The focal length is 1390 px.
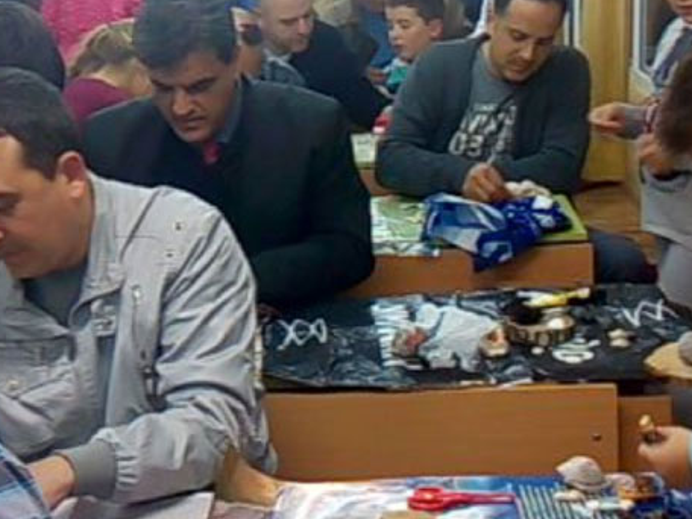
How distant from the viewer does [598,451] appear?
2288 mm

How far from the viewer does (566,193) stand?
354cm

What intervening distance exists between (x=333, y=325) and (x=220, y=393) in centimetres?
83

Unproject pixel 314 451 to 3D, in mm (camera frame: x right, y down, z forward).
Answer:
(-54, 330, 2383)

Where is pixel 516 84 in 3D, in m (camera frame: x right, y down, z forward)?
(0.43, -0.44, 3.57)

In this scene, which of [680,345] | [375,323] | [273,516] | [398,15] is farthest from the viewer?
[398,15]

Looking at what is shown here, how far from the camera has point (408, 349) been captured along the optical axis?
8.17ft

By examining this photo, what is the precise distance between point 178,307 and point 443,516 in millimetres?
471

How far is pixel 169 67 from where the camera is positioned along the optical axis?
2624 mm

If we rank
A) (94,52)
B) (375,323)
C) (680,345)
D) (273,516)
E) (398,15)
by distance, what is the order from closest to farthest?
(273,516) → (680,345) → (375,323) → (94,52) → (398,15)

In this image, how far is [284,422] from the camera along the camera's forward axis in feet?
7.73

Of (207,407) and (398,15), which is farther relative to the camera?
(398,15)

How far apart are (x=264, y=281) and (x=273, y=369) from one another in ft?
1.04

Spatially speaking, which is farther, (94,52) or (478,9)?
(478,9)

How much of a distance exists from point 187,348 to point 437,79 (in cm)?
189

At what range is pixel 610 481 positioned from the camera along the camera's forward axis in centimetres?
184

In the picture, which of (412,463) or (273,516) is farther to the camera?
(412,463)

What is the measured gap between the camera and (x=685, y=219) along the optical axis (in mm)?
2961

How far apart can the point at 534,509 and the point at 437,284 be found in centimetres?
136

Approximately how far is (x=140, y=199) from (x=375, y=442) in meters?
0.65

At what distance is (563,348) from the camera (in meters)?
2.50

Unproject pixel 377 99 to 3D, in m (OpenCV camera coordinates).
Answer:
(0.11, -0.55, 4.85)

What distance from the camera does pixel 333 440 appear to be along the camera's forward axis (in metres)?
2.37
